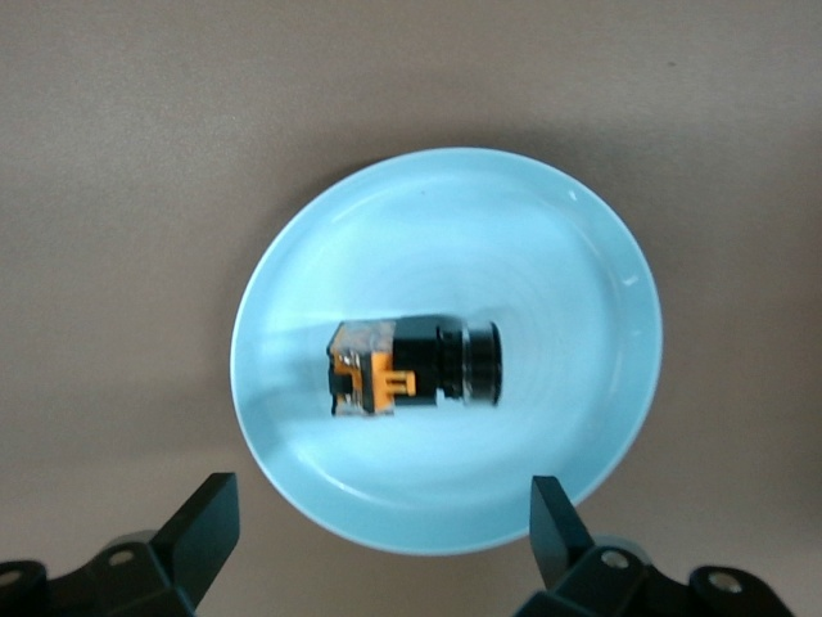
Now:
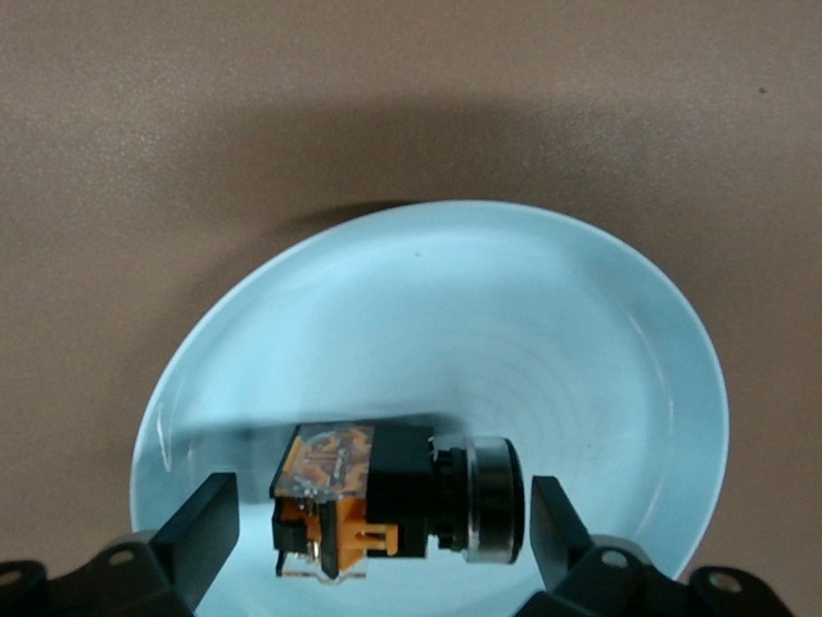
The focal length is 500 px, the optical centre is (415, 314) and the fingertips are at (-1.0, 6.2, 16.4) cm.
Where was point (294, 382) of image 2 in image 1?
[338, 291]
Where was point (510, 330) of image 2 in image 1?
[494, 249]
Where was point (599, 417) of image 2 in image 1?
[566, 318]
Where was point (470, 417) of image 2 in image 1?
[468, 316]
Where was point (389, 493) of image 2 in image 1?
[408, 351]
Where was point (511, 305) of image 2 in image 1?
[494, 230]
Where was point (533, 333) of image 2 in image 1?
[511, 251]
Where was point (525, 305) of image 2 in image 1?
[504, 230]
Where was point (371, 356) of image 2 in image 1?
[393, 268]
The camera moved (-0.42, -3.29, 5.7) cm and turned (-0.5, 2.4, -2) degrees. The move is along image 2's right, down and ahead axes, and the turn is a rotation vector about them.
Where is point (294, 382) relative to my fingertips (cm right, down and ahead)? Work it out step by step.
Match in image 1: (338, 291)
Lens distortion: small
Without the rotation = (338, 291) rotated by (0.5, -2.4, 2) degrees = (317, 283)
Parallax in y = 283 - 382 = -99 px
Pixels from centre = 283 - 314 = -31 px
Depth = (focal length * move down - pixels from centre * move ahead) / parallax = (500 * (-3.29) - (-31) * 5.7) / (-99) = (-1645 - (-176.7)) / (-99) = -1468.3 / (-99) = 14.8 cm
Right of the camera = (x - centre x) * depth / focal length = (294 - 415) * 14.8 / 500 = -3.6 cm
Down from the camera = (y - centre y) * depth / focal length = (382 - 314) * 14.8 / 500 = 2.0 cm
From the fingertips = (right, down, depth) - fingertips = (-3.6, 2.0, 14.8) - (-1.0, 6.2, 16.4) = (-2.6, -4.2, -1.6) cm
Would the fingertips close on that exact spot? no
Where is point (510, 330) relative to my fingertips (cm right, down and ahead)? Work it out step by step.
Match in image 1: (494, 249)
Lens distortion: small
Without the rotation = (494, 249) rotated by (0.5, -2.4, 2) degrees = (475, 247)
Parallax in y = 247 - 330 = -83 px
Pixels from centre = 247 - 314 = -67 px
Depth = (focal length * move down - pixels from centre * move ahead) / parallax = (500 * (-3.29) - (-67) * 5.7) / (-83) = (-1645 - (-381.9)) / (-83) = -1263.1 / (-83) = 15.2 cm
Right of the camera = (x - centre x) * depth / focal length = (510 - 415) * 15.2 / 500 = 2.9 cm
Down from the camera = (y - centre y) * depth / focal length = (330 - 314) * 15.2 / 500 = 0.5 cm
From the fingertips = (right, down, depth) - fingertips = (2.9, 0.5, 15.2) - (-1.0, 6.2, 16.4) = (3.9, -5.7, -1.2) cm
Would the fingertips close on that exact spot? no
